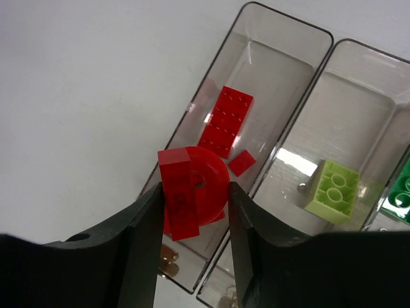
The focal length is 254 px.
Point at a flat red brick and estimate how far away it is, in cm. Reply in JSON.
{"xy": [225, 121], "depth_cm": 23.8}
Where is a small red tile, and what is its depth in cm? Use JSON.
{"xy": [241, 162], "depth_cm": 24.6}
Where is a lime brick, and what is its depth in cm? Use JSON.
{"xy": [333, 187], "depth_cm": 21.4}
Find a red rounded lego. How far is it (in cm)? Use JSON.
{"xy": [193, 191], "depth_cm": 13.7}
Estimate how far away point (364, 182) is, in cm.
22.4
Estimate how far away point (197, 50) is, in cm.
27.0
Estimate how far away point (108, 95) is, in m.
0.29
